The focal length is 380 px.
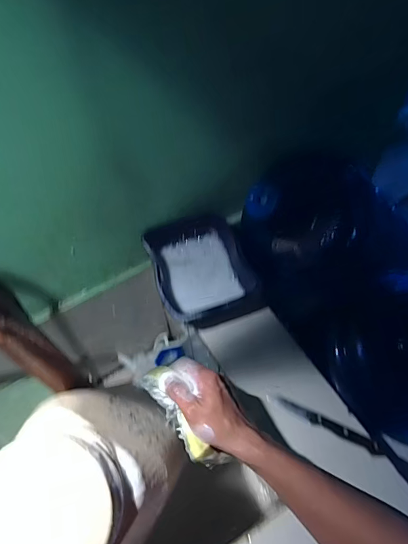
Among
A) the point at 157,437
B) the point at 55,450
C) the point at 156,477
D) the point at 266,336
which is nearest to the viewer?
the point at 55,450

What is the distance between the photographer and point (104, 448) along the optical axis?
0.344 meters

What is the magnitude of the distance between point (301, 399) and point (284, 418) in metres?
0.044

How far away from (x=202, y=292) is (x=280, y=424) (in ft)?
0.831

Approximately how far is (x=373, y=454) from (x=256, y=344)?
0.238m

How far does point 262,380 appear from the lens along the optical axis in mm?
642

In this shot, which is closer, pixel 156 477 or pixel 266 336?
pixel 156 477

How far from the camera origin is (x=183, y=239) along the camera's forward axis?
0.747 metres

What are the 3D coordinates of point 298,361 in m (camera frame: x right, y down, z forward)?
(0.161, 0.153, 0.646)

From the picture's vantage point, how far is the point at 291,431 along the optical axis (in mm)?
580

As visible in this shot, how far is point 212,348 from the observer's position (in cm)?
66.1

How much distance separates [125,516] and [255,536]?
0.858 feet

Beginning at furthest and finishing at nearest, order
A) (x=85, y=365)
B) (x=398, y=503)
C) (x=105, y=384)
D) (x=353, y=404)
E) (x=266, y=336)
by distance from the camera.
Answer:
1. (x=105, y=384)
2. (x=85, y=365)
3. (x=266, y=336)
4. (x=353, y=404)
5. (x=398, y=503)

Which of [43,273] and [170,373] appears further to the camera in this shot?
[43,273]

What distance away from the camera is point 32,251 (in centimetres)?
60.3

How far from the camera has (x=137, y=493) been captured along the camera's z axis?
349mm

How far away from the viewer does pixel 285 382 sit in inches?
24.98

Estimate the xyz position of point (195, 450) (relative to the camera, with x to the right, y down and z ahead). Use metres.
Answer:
(-0.009, 0.200, 0.424)

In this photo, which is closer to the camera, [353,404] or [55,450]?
[55,450]

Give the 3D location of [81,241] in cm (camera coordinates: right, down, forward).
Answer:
(-21.4, -5.3, 66.2)

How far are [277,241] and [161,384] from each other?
32.4 centimetres

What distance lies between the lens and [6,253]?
1.866 feet

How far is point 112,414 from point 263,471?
176mm
